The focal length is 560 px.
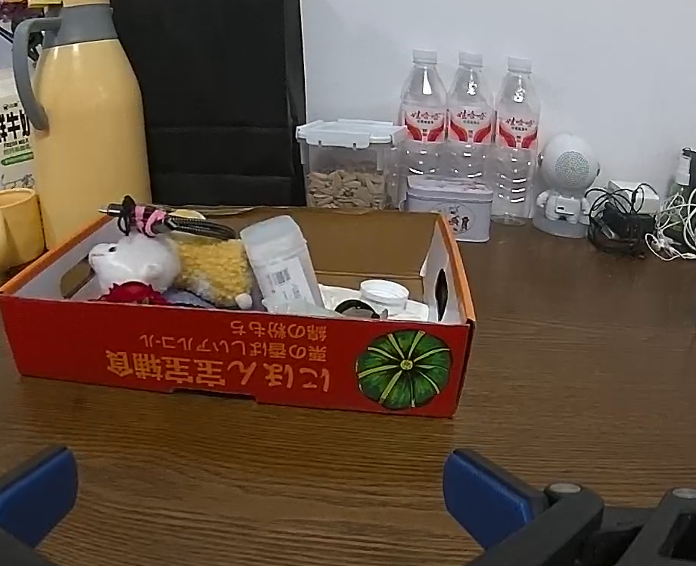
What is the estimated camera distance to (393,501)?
289 millimetres

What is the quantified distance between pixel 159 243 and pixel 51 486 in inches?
12.97

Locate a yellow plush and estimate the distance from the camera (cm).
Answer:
(212, 261), 43.2 cm

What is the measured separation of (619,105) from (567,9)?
0.153 metres

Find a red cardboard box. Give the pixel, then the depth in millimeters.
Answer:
[231,363], 347 millimeters

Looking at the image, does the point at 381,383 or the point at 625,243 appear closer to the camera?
the point at 381,383

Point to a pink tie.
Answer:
(156,216)

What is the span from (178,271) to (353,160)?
0.299m

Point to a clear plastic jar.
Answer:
(284, 261)

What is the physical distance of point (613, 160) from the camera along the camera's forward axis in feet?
2.448

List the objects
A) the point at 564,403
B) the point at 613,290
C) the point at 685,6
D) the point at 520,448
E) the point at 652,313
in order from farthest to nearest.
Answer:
1. the point at 685,6
2. the point at 613,290
3. the point at 652,313
4. the point at 564,403
5. the point at 520,448

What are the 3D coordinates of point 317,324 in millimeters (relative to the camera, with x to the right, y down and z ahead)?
(-18, 25, 330)

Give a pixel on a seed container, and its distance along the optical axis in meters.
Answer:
[349, 163], 0.655 meters

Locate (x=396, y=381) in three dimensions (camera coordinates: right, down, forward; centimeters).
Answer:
(3.1, 6.1, 34.5)

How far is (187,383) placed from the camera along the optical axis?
35.9 cm

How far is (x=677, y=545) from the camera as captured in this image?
0.076m

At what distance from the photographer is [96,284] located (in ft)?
1.606

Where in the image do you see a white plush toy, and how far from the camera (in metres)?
(137,257), 0.390 metres

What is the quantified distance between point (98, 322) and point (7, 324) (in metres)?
0.082

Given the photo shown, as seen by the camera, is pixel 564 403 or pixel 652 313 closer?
pixel 564 403

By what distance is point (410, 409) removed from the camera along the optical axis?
35.4 cm

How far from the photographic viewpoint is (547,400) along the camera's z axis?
38.0 cm

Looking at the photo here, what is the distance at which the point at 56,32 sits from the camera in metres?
0.519
